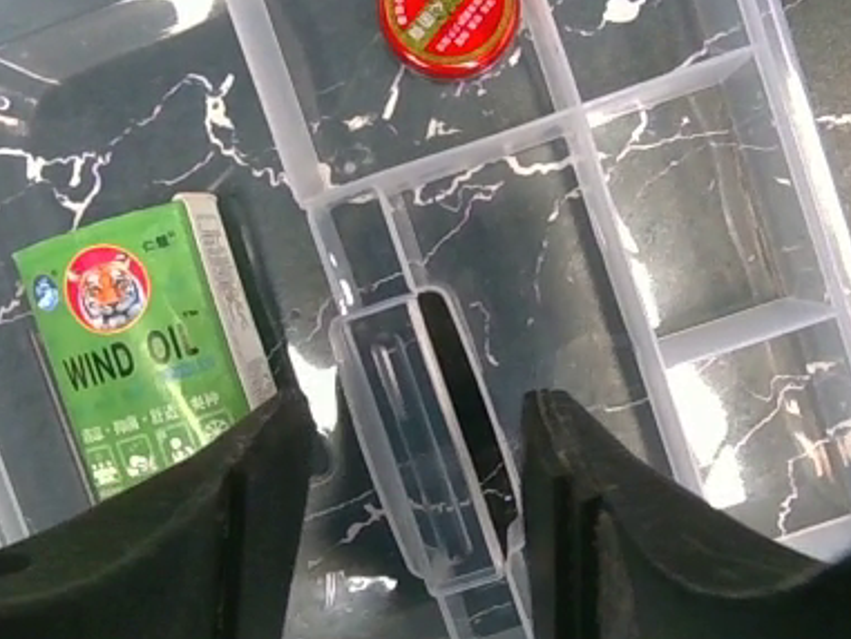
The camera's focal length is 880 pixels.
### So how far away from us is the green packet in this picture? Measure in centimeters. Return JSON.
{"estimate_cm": 15.0}

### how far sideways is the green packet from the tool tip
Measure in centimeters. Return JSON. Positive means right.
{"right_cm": -4.5}

